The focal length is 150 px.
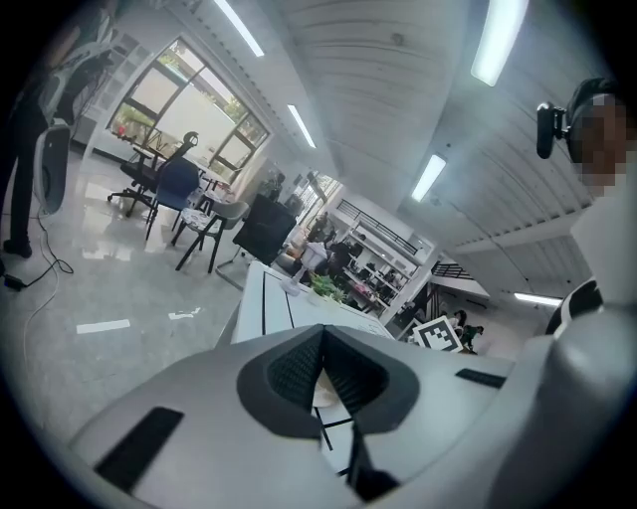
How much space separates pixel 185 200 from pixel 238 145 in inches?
123.75

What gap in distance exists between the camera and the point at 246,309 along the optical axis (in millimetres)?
283

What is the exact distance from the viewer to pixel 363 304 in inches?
99.34

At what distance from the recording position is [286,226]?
142.7 cm

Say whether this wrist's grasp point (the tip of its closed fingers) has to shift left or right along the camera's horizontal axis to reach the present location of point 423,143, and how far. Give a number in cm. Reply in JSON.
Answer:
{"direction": "right", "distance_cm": 141.5}

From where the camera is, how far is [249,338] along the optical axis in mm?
226

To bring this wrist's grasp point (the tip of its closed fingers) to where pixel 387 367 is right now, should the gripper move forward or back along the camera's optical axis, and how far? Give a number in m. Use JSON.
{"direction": "back", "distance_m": 0.049}

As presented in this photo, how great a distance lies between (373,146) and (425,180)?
3.925ft

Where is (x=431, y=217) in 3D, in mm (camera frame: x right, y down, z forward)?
(2504, -832, 2934)

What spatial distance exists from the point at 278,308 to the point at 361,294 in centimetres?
214.4

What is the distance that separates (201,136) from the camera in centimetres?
232.0

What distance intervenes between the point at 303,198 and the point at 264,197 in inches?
135.37

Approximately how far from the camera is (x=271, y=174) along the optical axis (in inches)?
159.46

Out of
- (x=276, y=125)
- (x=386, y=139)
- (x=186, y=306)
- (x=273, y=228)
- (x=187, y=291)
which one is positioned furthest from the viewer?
(x=276, y=125)

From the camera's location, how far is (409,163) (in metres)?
2.11

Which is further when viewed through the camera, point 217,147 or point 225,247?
point 217,147

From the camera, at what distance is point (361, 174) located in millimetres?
3433

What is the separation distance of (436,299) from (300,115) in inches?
260.69

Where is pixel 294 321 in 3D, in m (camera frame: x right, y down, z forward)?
(-0.068, 0.171, 0.355)

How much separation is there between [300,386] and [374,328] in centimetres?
73.4

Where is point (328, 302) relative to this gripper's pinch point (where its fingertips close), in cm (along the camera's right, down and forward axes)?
(2.1, 13.0, 43.4)

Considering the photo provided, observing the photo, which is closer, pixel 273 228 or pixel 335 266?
pixel 273 228

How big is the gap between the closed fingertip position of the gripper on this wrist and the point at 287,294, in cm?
36.8

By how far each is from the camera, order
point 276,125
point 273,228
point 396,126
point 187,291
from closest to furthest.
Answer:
1. point 187,291
2. point 273,228
3. point 396,126
4. point 276,125

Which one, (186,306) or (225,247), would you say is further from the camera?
(225,247)

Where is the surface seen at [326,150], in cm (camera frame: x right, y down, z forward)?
(13.4, -241.8, 312.2)

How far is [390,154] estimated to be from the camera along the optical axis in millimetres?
2235
